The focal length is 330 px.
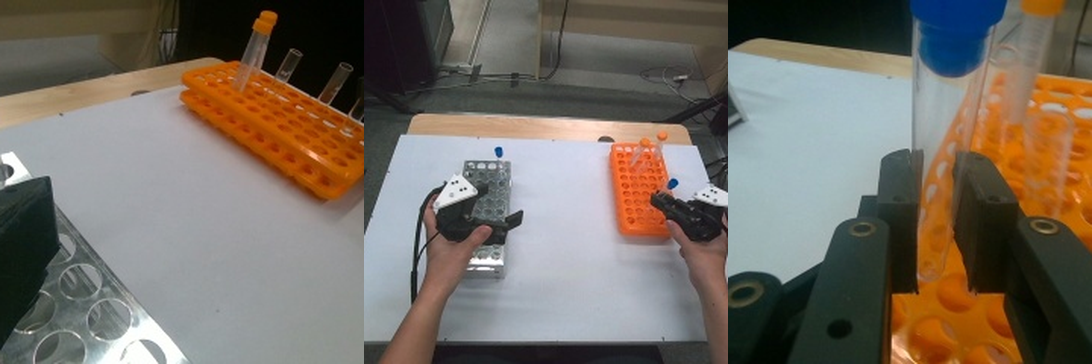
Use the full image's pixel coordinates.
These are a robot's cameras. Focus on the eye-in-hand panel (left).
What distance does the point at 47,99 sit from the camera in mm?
442

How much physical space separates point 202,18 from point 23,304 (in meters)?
1.488

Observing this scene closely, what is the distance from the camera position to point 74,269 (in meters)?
0.156

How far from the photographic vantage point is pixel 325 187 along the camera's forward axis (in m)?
0.338

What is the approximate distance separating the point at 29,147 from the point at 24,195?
0.279 meters

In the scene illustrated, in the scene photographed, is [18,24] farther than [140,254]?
Yes

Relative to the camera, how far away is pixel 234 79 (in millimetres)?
406

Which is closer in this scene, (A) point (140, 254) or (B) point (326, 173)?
(A) point (140, 254)

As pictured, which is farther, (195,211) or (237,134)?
(237,134)

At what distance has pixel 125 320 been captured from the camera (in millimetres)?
142

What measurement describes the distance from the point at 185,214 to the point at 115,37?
193.3cm

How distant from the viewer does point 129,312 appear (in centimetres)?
14.6

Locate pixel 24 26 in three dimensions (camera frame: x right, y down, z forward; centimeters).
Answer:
(-66.1, -65.5, 136.9)

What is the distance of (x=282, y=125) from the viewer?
0.363m

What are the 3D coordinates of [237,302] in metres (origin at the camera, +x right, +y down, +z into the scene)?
(0.041, 0.089, 0.241)

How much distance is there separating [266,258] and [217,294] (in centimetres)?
6.0

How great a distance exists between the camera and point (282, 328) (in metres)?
0.233

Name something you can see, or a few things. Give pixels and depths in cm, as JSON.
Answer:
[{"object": "metal rack", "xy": [90, 302], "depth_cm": 14.6}]
